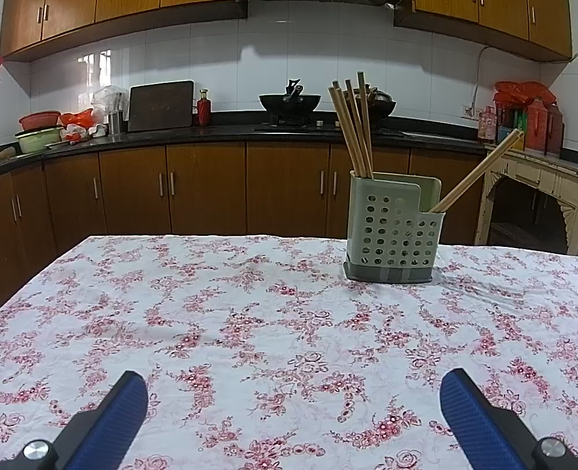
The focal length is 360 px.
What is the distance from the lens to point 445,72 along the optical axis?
76.46 inches

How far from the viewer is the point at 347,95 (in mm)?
403

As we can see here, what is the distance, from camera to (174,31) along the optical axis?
1899 millimetres

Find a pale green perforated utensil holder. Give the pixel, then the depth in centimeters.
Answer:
[392,237], 46.3 centimeters

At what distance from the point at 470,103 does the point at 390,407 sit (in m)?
2.284

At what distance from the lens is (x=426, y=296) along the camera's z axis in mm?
448

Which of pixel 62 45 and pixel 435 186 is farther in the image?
pixel 62 45

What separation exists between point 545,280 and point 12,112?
9.496 ft

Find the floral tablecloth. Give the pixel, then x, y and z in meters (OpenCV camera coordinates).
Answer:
[274,338], at (-0.016, 0.106, 0.357)

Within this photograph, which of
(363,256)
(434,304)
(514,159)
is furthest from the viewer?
(514,159)

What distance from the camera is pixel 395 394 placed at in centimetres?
27.7

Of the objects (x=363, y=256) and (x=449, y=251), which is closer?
(x=363, y=256)

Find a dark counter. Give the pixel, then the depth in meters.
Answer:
(181,135), 1.618 meters

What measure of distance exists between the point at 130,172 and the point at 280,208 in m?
0.764

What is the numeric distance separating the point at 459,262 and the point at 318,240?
0.826 ft

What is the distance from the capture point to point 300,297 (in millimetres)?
439

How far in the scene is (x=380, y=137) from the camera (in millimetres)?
1566

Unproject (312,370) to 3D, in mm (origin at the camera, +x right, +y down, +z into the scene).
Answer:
(22, 124, 310)

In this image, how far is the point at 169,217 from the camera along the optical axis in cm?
168.4

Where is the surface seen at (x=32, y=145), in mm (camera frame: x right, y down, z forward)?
(-1624, -623, 1785)
